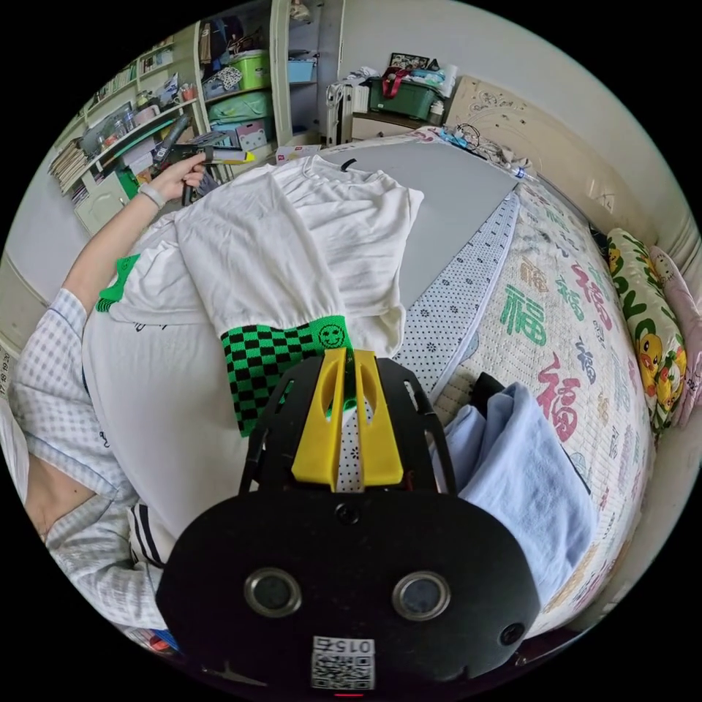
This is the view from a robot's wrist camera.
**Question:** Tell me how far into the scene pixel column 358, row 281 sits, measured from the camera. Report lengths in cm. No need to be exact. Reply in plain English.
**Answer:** The z-distance from the camera to pixel column 358, row 281 is 25 centimeters.

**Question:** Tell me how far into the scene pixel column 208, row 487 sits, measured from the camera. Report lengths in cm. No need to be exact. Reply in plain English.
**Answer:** The z-distance from the camera to pixel column 208, row 487 is 16 centimeters.

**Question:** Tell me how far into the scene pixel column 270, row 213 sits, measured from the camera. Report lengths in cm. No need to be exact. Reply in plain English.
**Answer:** The z-distance from the camera to pixel column 270, row 213 is 30 centimeters.

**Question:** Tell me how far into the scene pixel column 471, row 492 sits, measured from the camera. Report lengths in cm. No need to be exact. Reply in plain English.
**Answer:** The z-distance from the camera to pixel column 471, row 492 is 12 centimeters.

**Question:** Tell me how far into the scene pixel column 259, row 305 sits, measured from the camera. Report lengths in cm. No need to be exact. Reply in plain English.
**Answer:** The z-distance from the camera to pixel column 259, row 305 is 23 centimeters.

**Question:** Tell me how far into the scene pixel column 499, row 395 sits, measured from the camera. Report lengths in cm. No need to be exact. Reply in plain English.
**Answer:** The z-distance from the camera to pixel column 499, row 395 is 17 centimeters.

